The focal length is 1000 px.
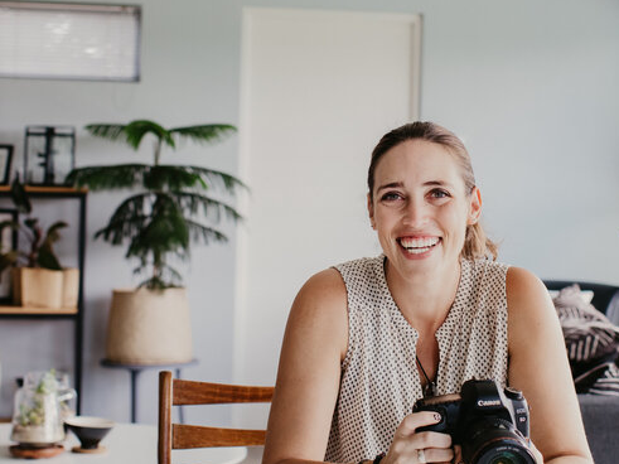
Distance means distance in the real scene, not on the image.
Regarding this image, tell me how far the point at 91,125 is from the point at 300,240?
111cm

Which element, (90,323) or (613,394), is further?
(90,323)

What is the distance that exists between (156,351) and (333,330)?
8.97 ft

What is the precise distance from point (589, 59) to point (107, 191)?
7.87 ft

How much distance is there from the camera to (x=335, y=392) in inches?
61.0

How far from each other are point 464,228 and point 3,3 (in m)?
3.53

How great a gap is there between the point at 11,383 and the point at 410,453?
3.64 meters

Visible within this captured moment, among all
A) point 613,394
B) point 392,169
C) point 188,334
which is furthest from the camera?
point 188,334

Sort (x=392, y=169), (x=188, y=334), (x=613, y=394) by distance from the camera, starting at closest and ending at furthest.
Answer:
(x=392, y=169) < (x=613, y=394) < (x=188, y=334)

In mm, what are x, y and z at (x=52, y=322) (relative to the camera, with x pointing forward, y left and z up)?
(4564, 1167, -408)

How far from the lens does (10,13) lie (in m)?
4.55

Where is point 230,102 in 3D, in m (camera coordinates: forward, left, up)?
(4.62, 0.37, 0.60)

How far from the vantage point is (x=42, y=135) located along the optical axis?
4466 mm

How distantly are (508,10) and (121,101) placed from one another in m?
1.90

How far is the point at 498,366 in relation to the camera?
5.15 ft

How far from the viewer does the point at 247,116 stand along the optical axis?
470cm

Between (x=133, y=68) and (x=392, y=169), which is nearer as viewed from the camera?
(x=392, y=169)

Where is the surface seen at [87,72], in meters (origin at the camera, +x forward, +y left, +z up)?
(4.60, 1.03, 0.74)

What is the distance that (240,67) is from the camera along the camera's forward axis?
15.2 ft

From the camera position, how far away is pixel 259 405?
460cm

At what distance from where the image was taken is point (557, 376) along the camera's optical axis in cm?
155

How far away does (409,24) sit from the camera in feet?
15.7
